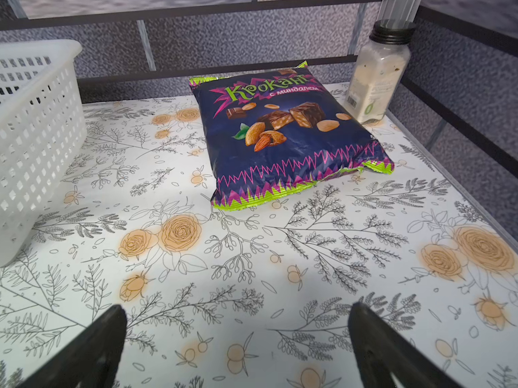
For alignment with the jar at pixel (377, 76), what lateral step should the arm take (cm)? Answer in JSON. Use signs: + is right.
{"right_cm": 17.2}
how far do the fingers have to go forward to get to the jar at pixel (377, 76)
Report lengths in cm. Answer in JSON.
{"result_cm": 24.3}
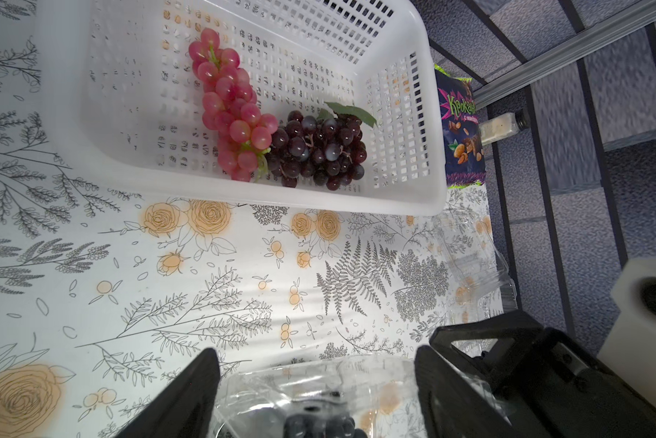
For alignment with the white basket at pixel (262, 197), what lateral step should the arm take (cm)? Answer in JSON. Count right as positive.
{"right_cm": -3.5}
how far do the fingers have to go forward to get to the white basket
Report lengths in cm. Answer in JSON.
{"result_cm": 9.4}
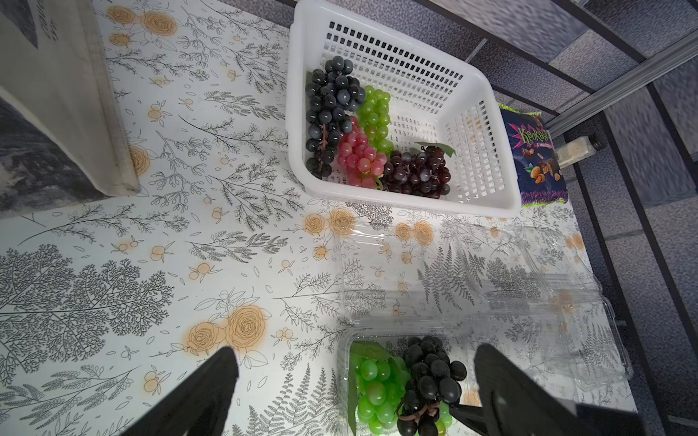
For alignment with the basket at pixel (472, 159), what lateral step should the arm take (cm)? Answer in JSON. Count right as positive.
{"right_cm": 21.3}
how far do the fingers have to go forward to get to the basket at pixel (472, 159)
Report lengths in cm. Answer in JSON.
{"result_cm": 37.0}
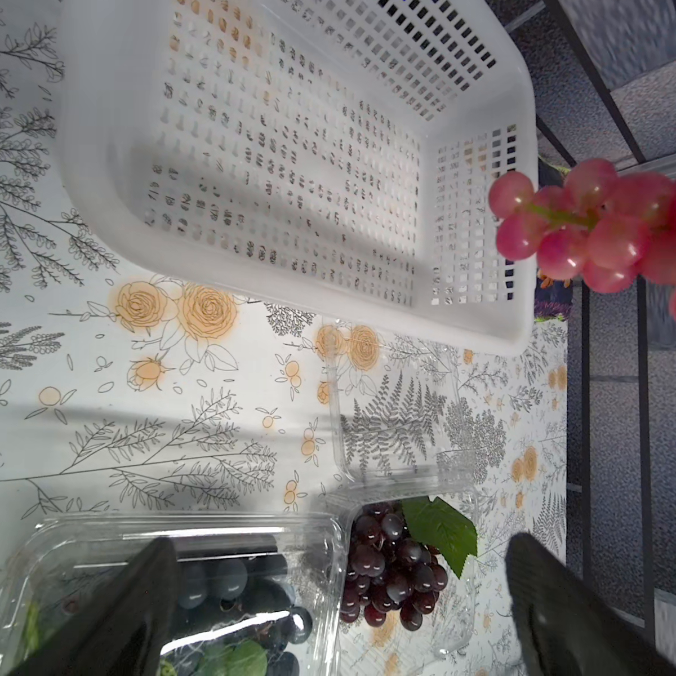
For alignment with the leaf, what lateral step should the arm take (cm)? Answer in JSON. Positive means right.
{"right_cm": 8.8}
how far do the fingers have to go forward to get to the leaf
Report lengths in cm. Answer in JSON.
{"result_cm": 15.7}
